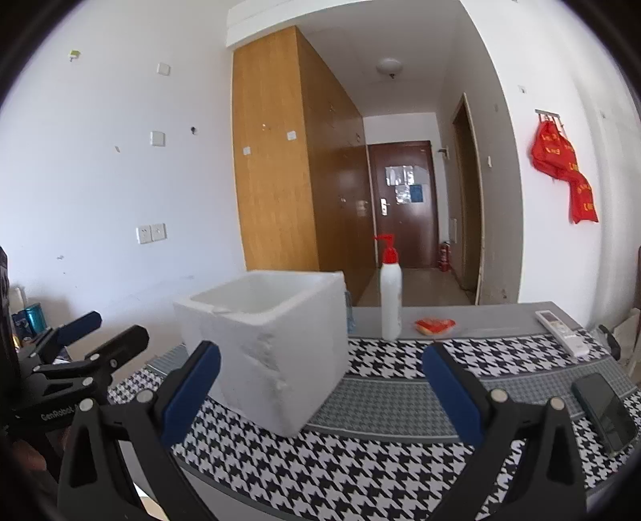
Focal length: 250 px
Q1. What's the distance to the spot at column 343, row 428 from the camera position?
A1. 25.6 centimetres.

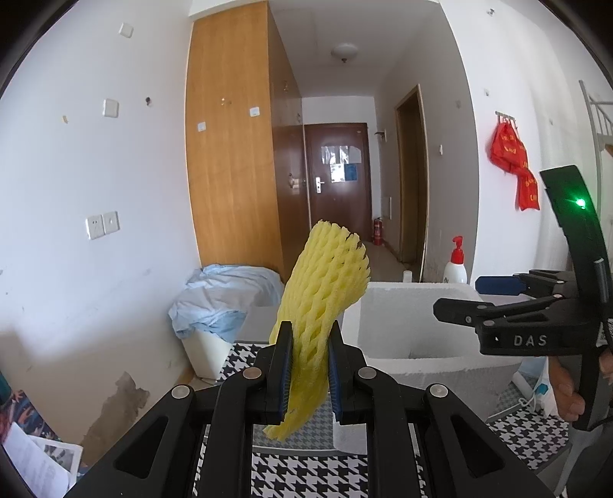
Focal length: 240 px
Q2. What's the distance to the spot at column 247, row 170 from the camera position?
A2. 130.0 centimetres.

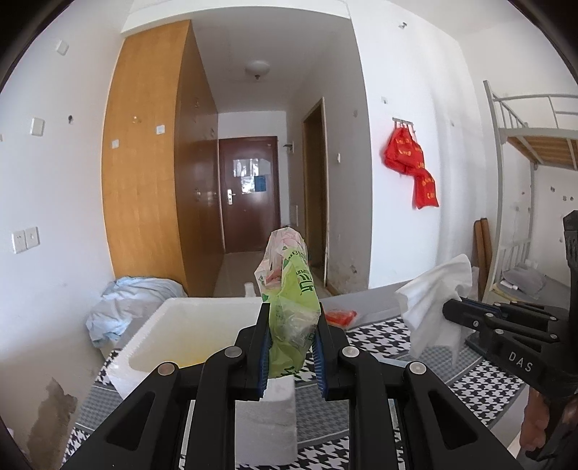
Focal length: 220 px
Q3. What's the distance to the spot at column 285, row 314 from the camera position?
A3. 9.2 centimetres.

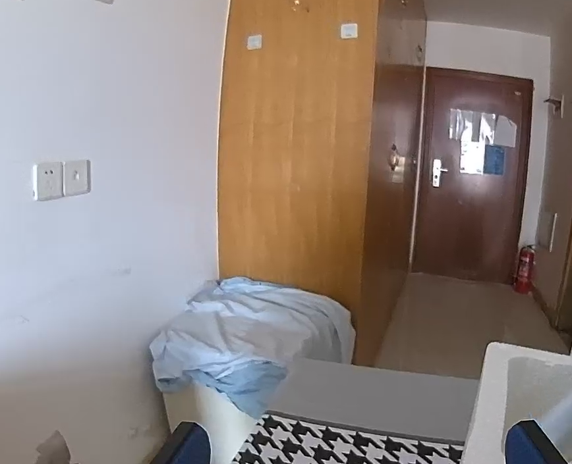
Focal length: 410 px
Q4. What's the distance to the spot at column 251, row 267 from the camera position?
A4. 160.4 centimetres.

